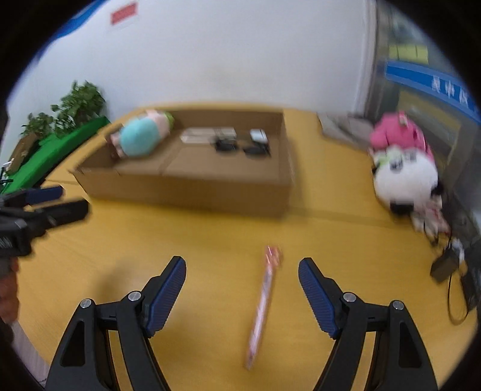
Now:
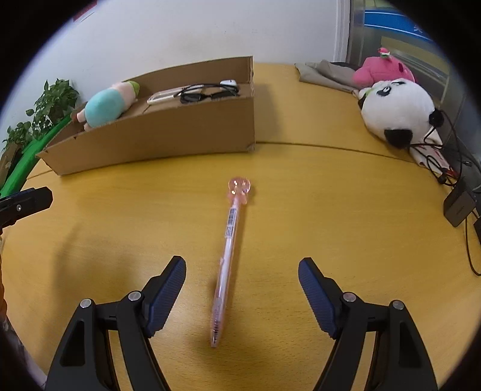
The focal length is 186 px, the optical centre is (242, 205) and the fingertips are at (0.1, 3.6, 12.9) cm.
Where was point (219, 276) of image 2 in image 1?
[254, 319]
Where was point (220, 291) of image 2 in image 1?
[255, 330]
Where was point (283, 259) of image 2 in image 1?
[303, 309]
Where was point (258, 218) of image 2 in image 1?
[285, 278]
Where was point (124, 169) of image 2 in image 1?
[161, 211]
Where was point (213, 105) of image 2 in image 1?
[255, 185]
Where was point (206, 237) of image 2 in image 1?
[243, 290]
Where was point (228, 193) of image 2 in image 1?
[263, 258]
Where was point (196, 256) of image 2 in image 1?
[234, 303]
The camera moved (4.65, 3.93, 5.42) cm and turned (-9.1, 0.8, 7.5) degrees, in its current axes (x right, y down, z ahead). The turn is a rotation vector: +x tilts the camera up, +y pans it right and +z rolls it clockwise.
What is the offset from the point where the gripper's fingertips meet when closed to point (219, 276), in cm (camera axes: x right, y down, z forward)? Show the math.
In image 1: (254, 319)
Lens distortion: too large to triangulate
Depth ≈ 14.4 cm
Right of the camera ≈ -1.9 cm
Down from the camera ≈ 5.8 cm
Offset = (right, down, depth) − fingertips = (-1.9, 5.8, 14.4) − (0.1, 3.6, 12.9) = (-2.0, 2.2, 1.5) cm
Between the fingers? no
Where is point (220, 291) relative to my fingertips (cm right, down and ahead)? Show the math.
In image 1: (255, 330)
Lens distortion: too large to triangulate
Depth ≈ 13.6 cm
Right of the camera ≈ -1.7 cm
Down from the camera ≈ 6.8 cm
Offset = (right, down, depth) − fingertips = (-1.7, 6.8, 13.6) − (0.1, 3.6, 12.9) = (-1.8, 3.2, 0.7) cm
Between the fingers? no
